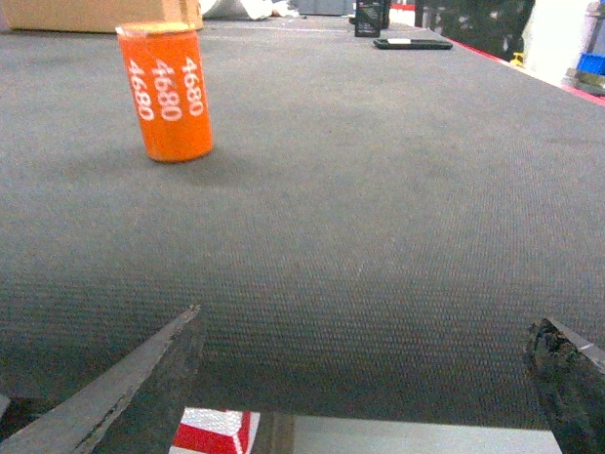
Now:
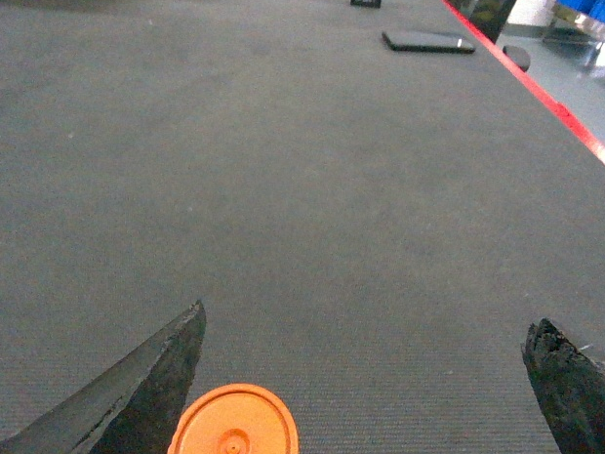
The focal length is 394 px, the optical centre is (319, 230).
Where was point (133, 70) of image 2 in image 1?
hidden
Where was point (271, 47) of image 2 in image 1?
[280, 48]
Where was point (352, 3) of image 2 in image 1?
[356, 35]
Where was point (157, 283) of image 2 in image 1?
hidden
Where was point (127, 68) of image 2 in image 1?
hidden
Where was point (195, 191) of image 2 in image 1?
hidden
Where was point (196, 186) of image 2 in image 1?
hidden
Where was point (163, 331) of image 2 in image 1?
on the gripper
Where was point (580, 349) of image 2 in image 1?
on the gripper
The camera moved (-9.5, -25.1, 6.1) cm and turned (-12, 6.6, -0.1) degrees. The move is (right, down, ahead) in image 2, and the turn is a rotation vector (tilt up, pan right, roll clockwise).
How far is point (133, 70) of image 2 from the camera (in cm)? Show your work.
Same point in image 1: hidden, so can't triangulate
Depth by eye: about 56.2 cm
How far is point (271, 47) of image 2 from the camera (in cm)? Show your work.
Same point in image 1: (280, 48)
Lens distortion: small
Without the rotation = (280, 48) rotated by (12, -6.6, 0.1) degrees = (225, -70)
Parallax in y = -70 - 47 = -117 px
Pixels from centre = -70 - 230 = -300 px
Depth = (focal length * move down - pixels from centre * move ahead) / parallax = (394 * (-25.1) - (-300) * 6.1) / (-117) = (-9889.4 - (-1830)) / (-117) = -8059.4 / (-117) = 68.9 cm
